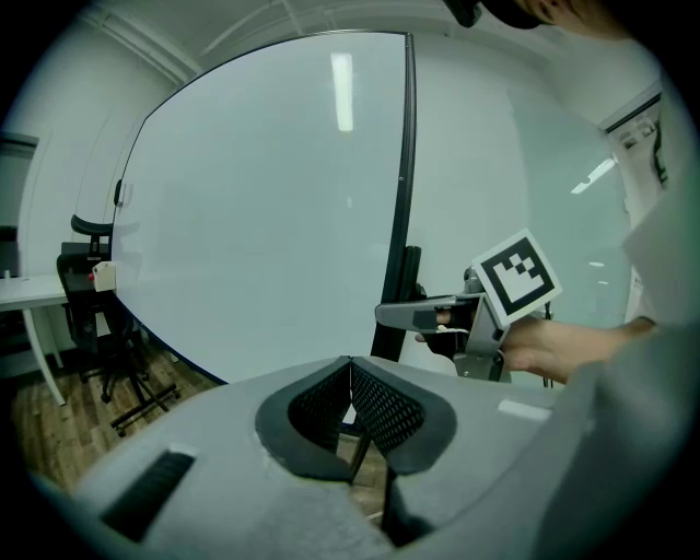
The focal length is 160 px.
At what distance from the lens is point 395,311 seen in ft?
0.633

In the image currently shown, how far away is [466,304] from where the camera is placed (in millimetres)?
145

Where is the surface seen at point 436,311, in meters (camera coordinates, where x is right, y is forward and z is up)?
(0.091, 0.161, -0.035)

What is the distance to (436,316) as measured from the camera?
16.0 cm

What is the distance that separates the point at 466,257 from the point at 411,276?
0.646m

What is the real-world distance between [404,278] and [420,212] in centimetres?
61.2

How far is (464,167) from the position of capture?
62.1 centimetres

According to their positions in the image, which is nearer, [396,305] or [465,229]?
[396,305]

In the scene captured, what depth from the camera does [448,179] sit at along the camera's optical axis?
2.114ft

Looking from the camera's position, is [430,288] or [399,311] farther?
[430,288]

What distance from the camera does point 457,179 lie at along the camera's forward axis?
636 mm

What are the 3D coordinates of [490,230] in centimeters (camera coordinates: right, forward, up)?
(65.8, 62.6, 22.5)

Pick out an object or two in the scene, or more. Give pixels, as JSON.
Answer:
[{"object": "board", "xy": [263, 218]}]

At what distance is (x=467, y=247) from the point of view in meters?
0.658

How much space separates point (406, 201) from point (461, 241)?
63.3cm

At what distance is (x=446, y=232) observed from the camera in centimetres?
67.2

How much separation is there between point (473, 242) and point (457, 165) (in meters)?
0.384
